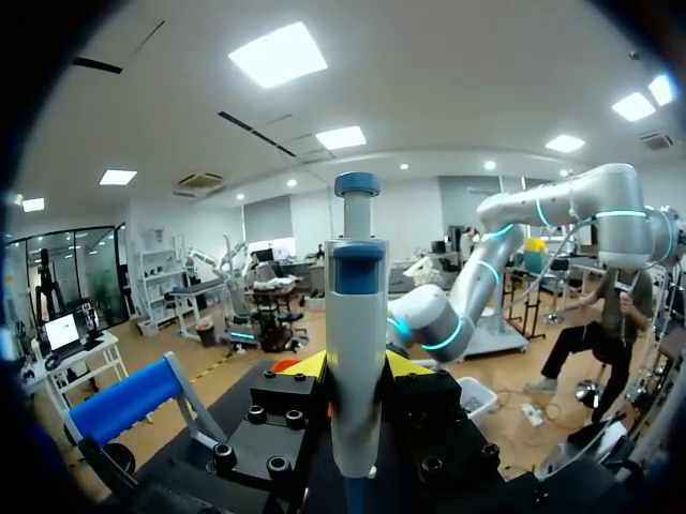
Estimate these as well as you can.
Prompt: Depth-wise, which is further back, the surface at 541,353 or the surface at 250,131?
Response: the surface at 250,131

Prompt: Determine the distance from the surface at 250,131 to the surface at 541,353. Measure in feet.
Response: 13.1 ft

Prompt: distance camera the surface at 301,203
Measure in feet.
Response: 17.9 ft

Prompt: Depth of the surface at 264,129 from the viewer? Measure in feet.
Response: 7.2 ft

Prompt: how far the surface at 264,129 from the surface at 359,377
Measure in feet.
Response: 9.5 ft

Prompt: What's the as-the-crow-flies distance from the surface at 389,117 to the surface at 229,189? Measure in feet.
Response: 10.9 ft

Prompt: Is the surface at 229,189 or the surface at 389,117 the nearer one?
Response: the surface at 389,117

